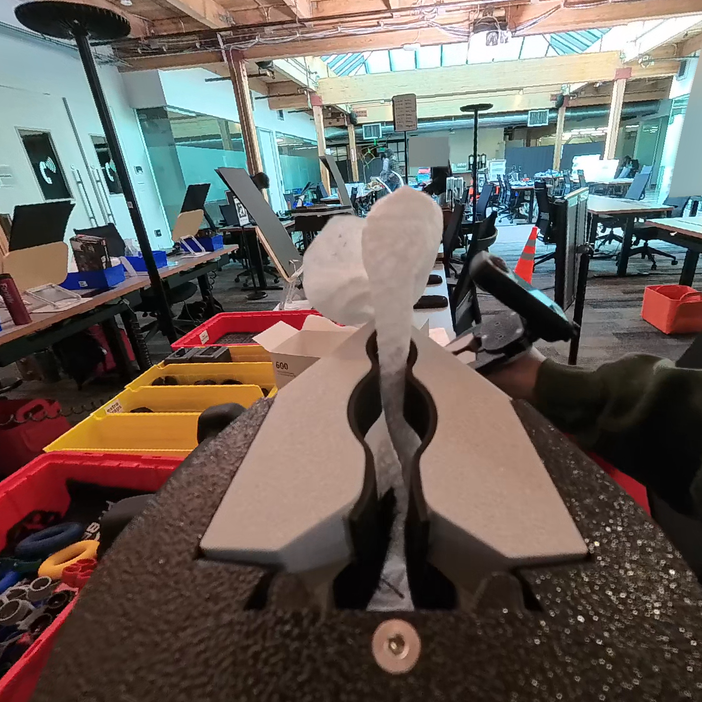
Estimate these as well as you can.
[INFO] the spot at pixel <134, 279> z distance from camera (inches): 106.3
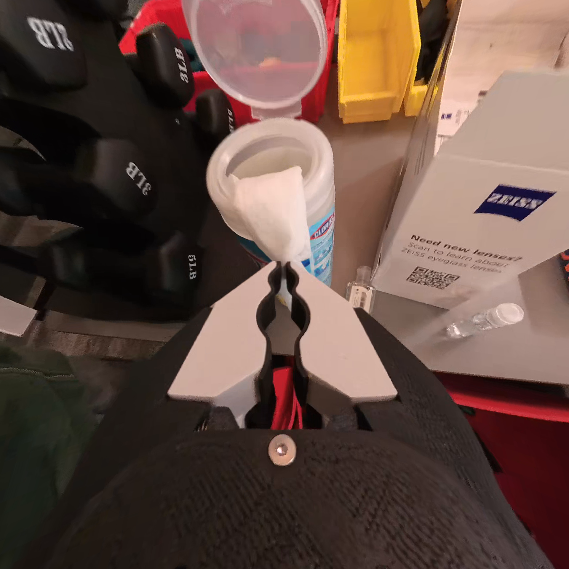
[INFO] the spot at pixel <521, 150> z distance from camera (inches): 4.3
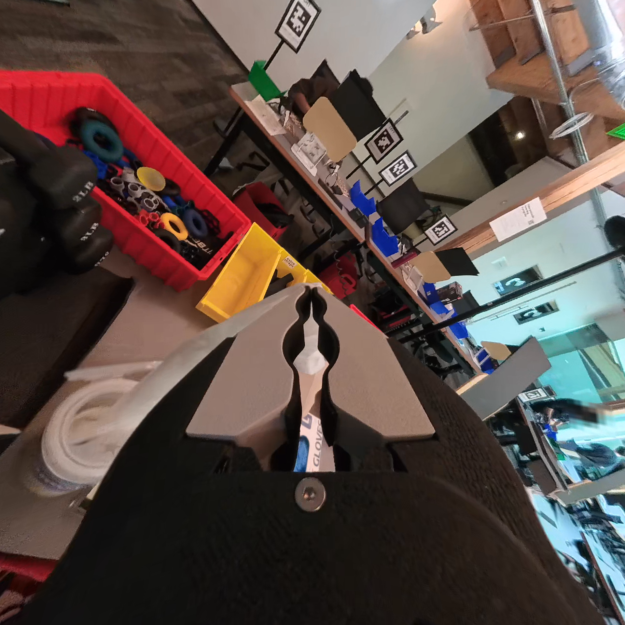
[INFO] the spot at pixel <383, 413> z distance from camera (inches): 2.7
